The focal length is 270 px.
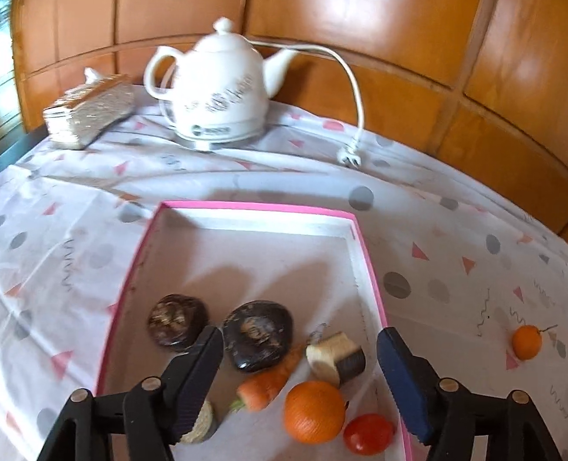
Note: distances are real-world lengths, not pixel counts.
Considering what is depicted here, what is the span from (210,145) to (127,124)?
22.2cm

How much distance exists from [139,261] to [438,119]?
0.46 metres

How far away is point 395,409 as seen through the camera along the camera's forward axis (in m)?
0.13

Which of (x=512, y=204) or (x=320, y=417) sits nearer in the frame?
(x=320, y=417)

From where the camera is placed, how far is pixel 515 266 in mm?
286

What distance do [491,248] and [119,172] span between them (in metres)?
0.53

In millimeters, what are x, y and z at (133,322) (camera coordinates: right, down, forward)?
(-110, 63, 164)

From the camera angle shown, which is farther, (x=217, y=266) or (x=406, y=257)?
(x=406, y=257)

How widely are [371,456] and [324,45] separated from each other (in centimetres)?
51.3

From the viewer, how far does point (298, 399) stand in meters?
0.12

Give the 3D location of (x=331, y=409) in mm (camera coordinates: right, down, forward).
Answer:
(24, 94, 116)

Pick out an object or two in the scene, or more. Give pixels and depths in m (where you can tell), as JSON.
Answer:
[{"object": "red tomato", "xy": [368, 433], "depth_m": 0.115}, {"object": "tissue box", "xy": [90, 110]}, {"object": "carrot", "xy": [264, 383], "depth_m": 0.136}, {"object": "pink-rimmed white box", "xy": [323, 264], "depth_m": 0.231}, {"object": "small orange", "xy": [526, 341]}, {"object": "white electric kettle", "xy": [219, 90], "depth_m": 0.309}]

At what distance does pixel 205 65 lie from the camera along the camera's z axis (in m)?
0.29

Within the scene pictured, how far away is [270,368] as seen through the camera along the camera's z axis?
14.8 cm

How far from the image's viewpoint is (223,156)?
1.125 ft

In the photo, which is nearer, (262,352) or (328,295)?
(262,352)

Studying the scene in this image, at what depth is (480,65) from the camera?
275mm

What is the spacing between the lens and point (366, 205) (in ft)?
0.98
